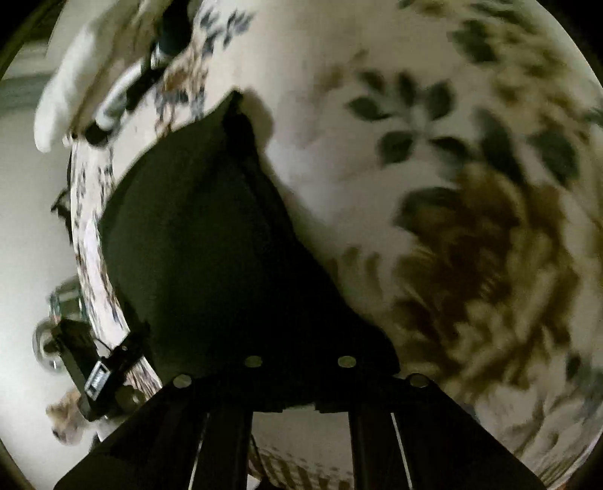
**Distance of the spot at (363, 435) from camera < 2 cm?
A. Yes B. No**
B

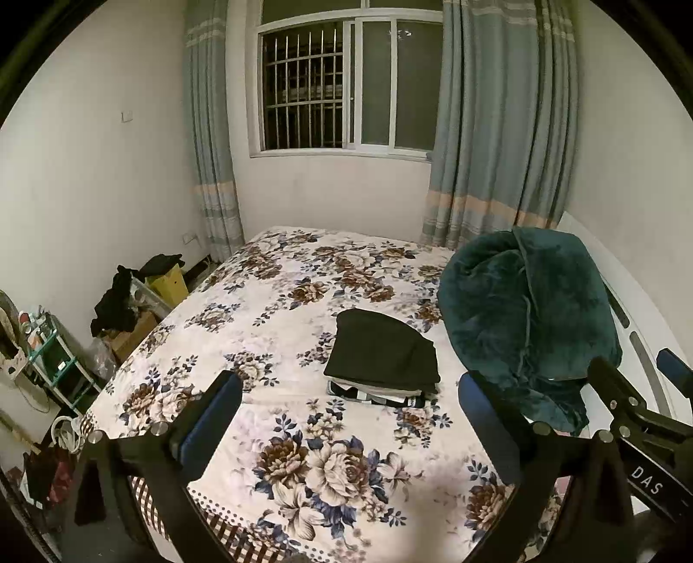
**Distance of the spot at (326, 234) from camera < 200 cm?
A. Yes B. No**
A

